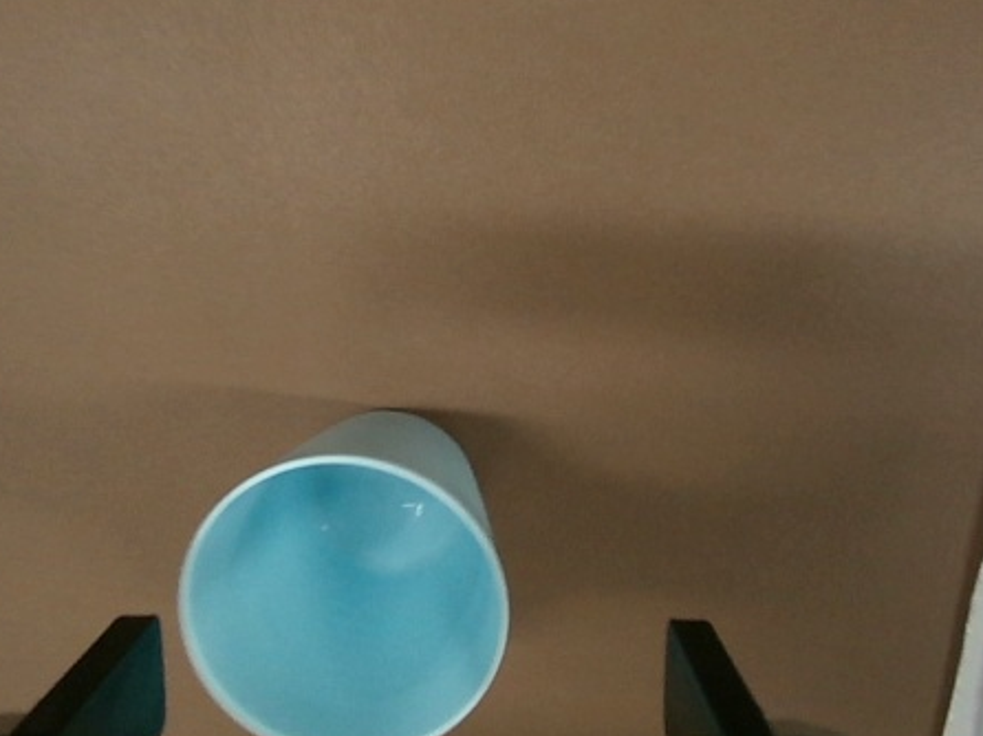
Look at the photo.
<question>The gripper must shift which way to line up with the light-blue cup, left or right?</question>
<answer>Left</answer>
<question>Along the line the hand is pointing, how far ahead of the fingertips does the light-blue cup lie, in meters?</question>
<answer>0.096 meters</answer>
